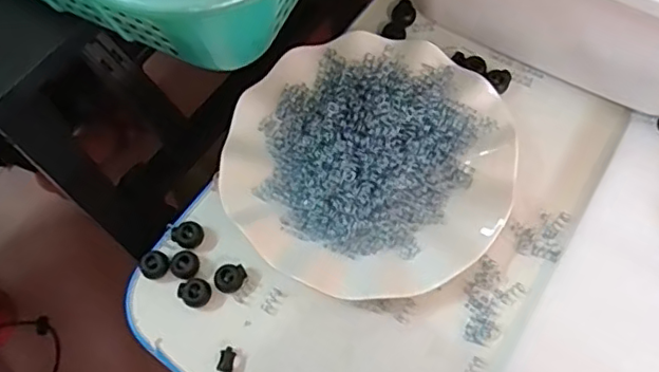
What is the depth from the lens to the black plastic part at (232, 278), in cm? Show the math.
Edges: (213, 276), (247, 276)
Actual size parallel to the image plane ≈ 2.1 cm
Apparent size = 247 - 213 = 34 px
Focal length ≈ 620 px
Depth = focal length * actual size / apparent size = 620 * 2.1 / 34 = 38.3 cm
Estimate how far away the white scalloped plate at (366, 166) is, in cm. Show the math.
Edges: (219, 166), (517, 166)
Actual size parallel to the image plane ≈ 19.5 cm
Apparent size = 517 - 219 = 298 px
Depth = focal length * actual size / apparent size = 620 * 19.5 / 298 = 40.6 cm
